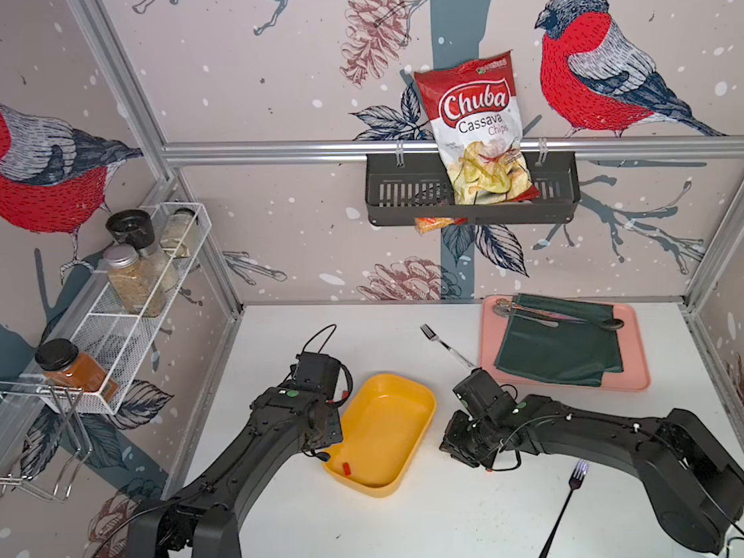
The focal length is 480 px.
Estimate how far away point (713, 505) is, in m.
0.504
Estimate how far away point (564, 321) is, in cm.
119.4
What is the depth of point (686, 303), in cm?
125.6
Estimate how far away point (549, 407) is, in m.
0.676
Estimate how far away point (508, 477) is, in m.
0.924
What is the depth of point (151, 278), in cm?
76.2
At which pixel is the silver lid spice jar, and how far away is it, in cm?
(130, 286), 73.0 cm
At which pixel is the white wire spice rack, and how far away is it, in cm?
(136, 279), 72.9 cm
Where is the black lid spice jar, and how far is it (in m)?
(132, 227), 0.746 m
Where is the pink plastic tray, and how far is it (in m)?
(634, 344), 1.133 m
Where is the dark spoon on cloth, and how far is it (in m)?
(532, 313), 1.209 m
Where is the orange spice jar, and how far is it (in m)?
(61, 362), 0.597 m
